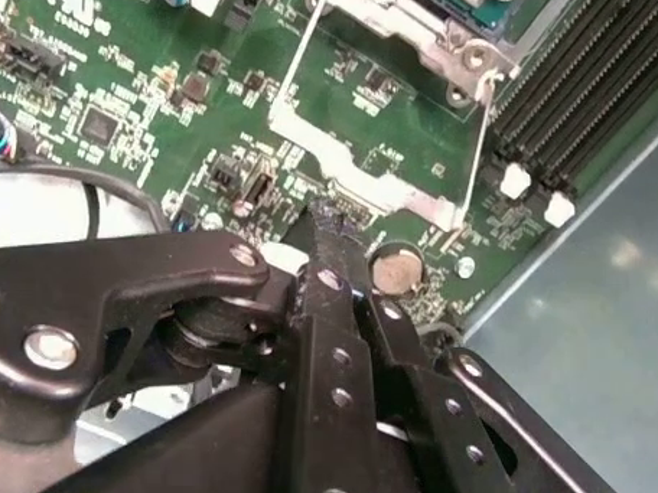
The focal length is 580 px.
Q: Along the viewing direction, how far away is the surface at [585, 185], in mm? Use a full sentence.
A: The depth of the surface at [585, 185] is 216 mm.
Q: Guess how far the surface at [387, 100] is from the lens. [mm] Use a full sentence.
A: As far as I can tell, the surface at [387, 100] is 199 mm from the camera.
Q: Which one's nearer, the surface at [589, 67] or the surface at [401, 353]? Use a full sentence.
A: Comparing how far the surface at [589, 67] and the surface at [401, 353] are from the camera, the nearer is the surface at [401, 353].
